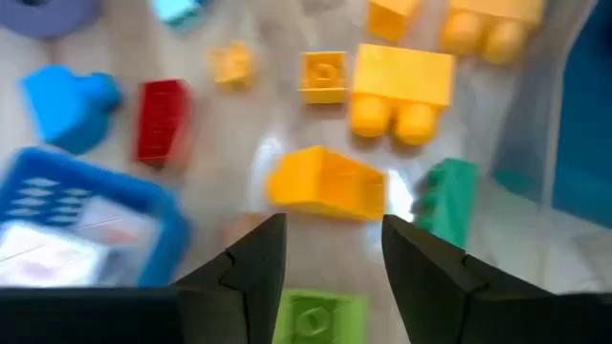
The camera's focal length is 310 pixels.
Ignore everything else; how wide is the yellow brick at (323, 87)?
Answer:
30 millimeters
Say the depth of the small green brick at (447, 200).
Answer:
181 millimeters
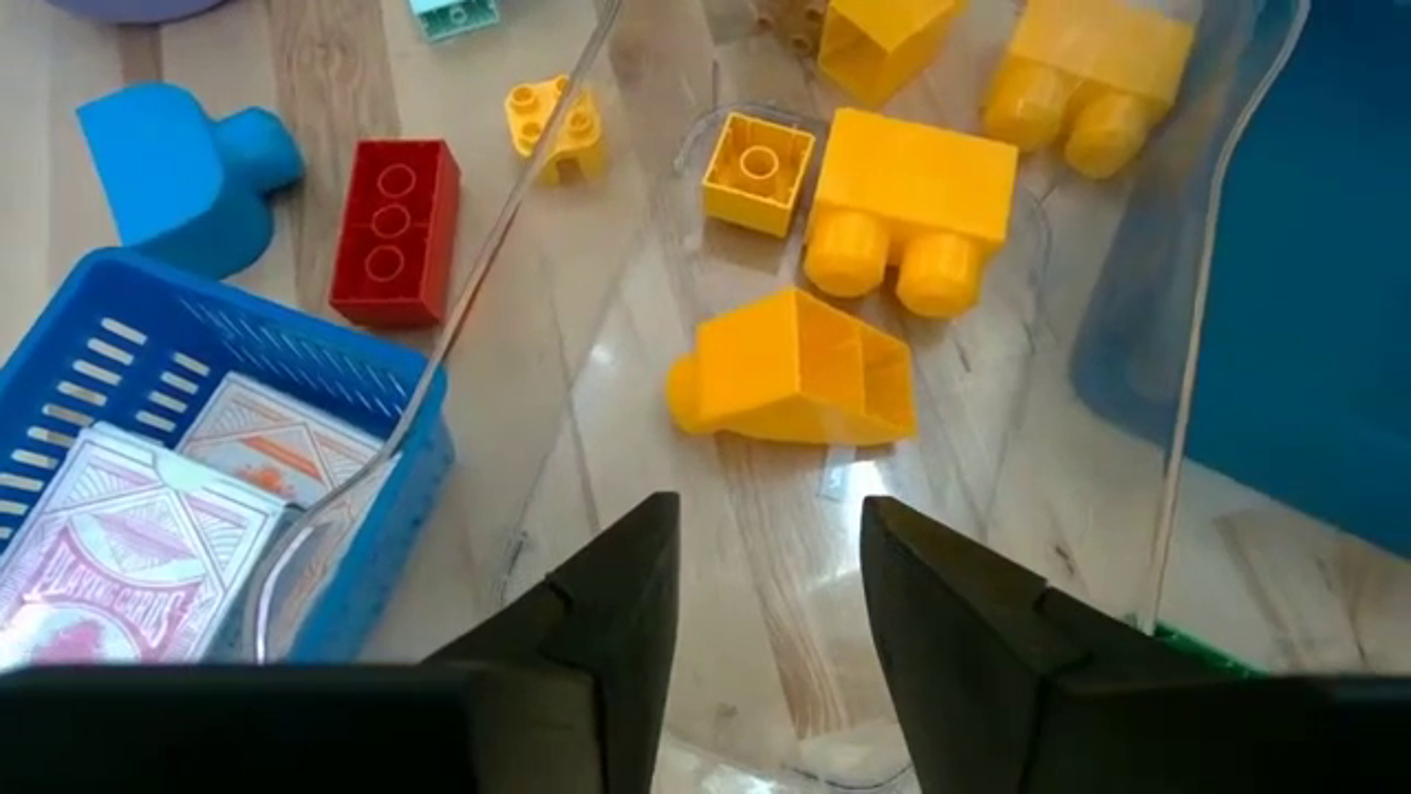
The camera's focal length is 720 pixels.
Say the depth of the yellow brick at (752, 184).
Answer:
249 millimeters
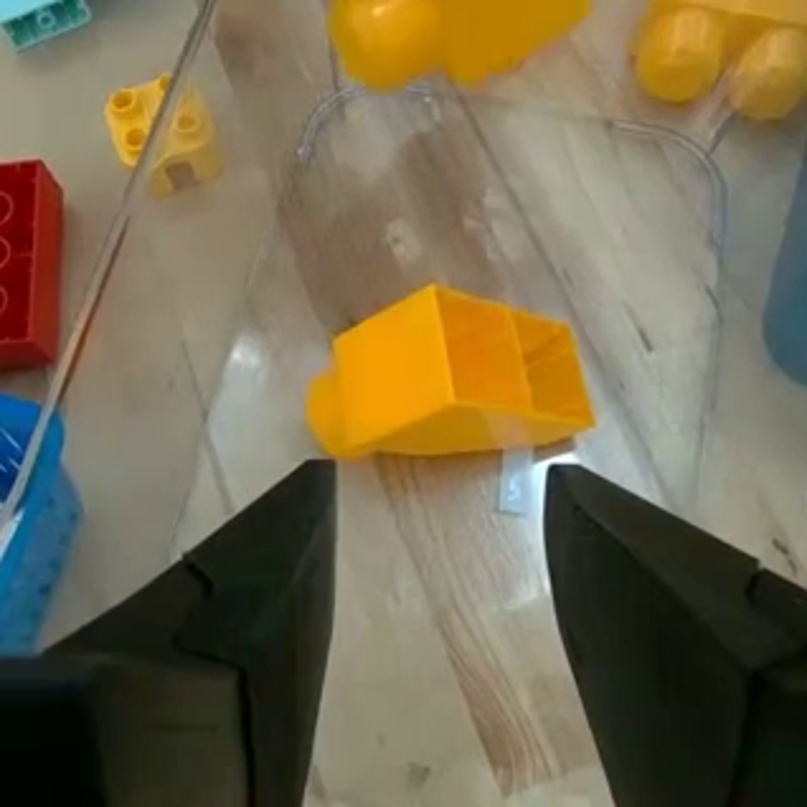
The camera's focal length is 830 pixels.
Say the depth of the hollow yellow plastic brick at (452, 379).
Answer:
196 millimeters
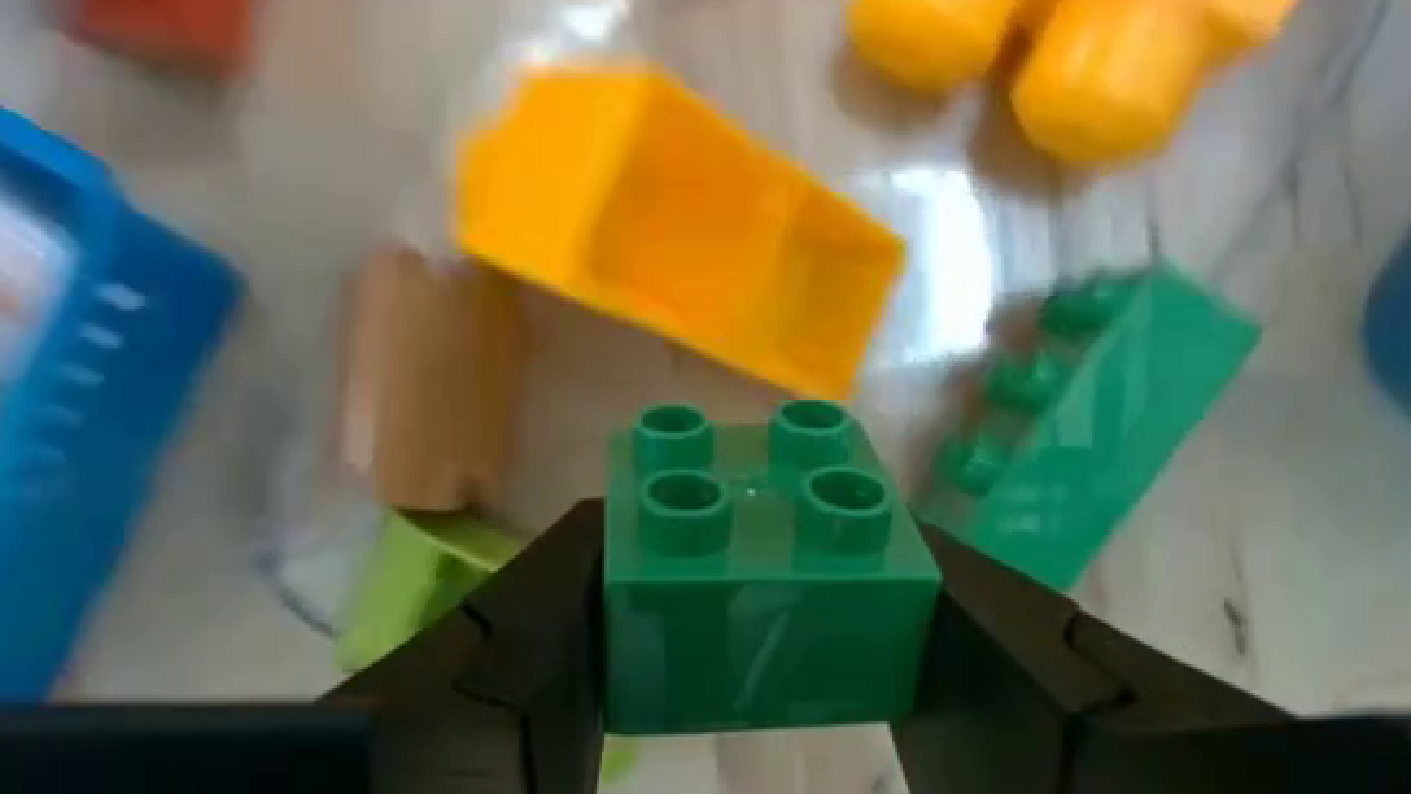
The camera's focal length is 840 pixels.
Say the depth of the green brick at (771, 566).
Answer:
79 millimeters
